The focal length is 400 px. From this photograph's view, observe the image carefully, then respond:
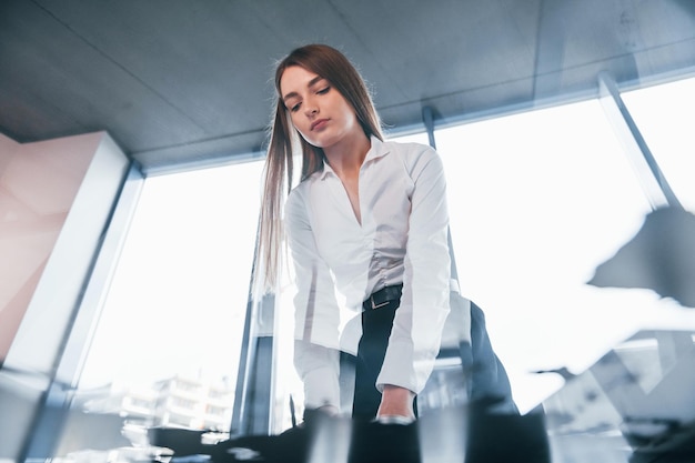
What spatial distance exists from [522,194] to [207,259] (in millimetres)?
830

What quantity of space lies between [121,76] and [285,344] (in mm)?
1147

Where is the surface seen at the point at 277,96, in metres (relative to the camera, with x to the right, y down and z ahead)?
(-0.18, -0.35, 1.04)

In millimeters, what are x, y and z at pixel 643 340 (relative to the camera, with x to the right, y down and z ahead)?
(493, 181, 666)

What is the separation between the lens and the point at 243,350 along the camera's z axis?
922 millimetres

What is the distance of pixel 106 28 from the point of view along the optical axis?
4.52 ft

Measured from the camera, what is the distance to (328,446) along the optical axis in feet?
2.09

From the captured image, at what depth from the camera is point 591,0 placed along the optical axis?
1103 mm

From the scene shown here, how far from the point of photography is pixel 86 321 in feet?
3.53

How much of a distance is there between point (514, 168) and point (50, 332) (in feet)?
4.14

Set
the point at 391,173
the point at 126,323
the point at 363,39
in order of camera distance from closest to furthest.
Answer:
the point at 391,173
the point at 126,323
the point at 363,39

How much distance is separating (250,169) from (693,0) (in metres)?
1.26

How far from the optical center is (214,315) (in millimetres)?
995

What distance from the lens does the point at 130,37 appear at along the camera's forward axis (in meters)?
1.38

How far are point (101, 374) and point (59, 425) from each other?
0.13m

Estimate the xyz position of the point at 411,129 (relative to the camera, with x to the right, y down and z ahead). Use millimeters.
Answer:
(162, -259, 1013)

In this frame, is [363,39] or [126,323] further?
[363,39]

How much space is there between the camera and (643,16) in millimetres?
1051

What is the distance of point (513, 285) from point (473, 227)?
6.0 inches

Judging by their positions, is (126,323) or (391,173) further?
(126,323)

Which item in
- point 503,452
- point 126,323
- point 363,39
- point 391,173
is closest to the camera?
point 503,452

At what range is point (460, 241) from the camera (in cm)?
85

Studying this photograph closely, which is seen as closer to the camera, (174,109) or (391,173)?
(391,173)
